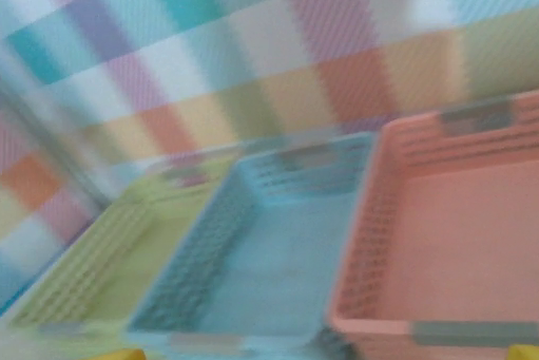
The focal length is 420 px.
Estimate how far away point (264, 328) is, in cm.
43.7
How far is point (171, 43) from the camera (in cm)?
57.3
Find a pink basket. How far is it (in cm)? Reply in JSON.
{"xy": [499, 234], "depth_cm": 40.9}
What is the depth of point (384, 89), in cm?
51.0
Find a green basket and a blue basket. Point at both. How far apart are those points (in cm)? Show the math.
Green basket: pixel (80, 306), depth ≈ 56.4 cm
Blue basket: pixel (234, 306), depth ≈ 47.9 cm
Difference in the image plane ≈ 23.0 cm
Depth difference = 56.4 − 47.9 = 8.5 cm
Distance = √(difference in the image plane² + depth difference²) = √(23.0² + 8.5²) = 24.5 cm
